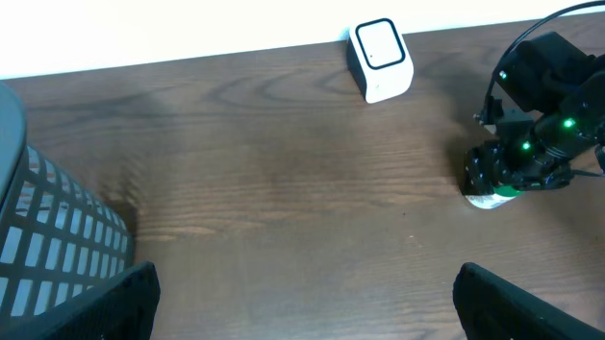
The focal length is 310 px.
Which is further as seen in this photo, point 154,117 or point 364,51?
point 154,117

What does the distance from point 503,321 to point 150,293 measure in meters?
0.100

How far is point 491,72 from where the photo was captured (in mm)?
599

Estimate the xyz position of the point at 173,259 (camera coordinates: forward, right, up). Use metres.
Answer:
(0.460, -0.190, -0.132)

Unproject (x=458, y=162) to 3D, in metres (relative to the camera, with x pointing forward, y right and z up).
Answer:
(0.522, 0.262, 0.012)

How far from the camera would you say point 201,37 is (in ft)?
1.902

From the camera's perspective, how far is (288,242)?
47.0 centimetres

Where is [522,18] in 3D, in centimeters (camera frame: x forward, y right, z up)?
(65.3, 46.7, 32.2)

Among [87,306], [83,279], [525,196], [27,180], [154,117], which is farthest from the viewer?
[154,117]

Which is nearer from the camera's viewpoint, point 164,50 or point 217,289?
point 217,289

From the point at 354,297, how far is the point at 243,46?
494mm

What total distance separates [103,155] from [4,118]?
32.7 centimetres

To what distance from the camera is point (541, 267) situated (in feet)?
1.490

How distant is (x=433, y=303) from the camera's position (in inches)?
17.15

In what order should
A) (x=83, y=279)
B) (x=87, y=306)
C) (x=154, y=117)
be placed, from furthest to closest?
(x=154, y=117) > (x=83, y=279) > (x=87, y=306)

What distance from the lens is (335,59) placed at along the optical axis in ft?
2.010

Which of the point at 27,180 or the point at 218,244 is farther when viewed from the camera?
the point at 218,244

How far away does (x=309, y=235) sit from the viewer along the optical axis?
0.474 m

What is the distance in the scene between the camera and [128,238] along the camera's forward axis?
0.434 meters

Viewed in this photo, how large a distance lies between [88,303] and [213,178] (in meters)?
0.455

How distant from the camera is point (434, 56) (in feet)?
2.021

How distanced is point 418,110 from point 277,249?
1.145 feet

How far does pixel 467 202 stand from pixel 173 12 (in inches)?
22.76
